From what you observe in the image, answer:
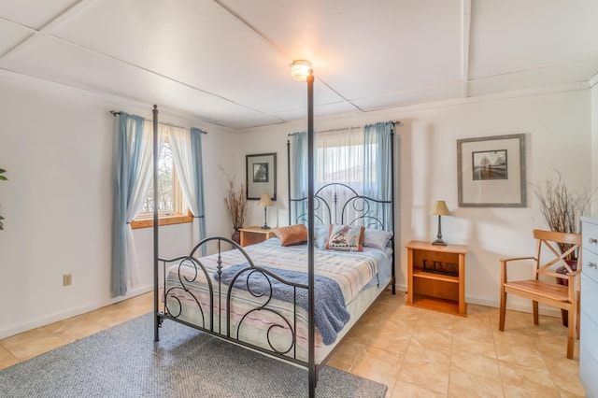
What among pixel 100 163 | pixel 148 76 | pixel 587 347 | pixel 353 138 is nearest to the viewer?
pixel 587 347

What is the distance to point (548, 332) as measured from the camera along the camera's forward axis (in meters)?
2.71

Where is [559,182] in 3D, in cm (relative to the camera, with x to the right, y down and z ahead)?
(269, -17, 300)

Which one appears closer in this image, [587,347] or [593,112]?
[587,347]

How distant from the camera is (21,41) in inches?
82.7

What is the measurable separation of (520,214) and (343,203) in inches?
79.6

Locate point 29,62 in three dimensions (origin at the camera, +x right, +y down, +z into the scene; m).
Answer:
(-2.25, -1.14, 2.41)

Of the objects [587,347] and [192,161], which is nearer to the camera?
[587,347]

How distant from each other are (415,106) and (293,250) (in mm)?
2348

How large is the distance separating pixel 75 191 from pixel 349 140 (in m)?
3.31

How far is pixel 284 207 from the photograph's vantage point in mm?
4688

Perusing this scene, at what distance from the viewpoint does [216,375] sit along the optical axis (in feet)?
6.82

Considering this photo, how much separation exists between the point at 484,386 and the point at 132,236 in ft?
12.3

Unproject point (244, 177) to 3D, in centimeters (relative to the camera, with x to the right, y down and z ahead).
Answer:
(-96, -39, 509)

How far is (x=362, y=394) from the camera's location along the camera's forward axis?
189cm

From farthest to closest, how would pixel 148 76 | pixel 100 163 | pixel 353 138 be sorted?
pixel 353 138 → pixel 100 163 → pixel 148 76

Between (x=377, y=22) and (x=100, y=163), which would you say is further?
(x=100, y=163)

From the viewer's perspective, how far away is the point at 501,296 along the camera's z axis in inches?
109

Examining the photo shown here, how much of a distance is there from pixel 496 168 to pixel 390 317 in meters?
2.03

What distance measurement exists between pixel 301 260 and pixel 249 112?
2.24 meters

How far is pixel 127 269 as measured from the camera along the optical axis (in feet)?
11.5

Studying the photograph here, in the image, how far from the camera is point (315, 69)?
8.47 feet

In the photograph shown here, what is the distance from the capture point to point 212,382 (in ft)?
6.53
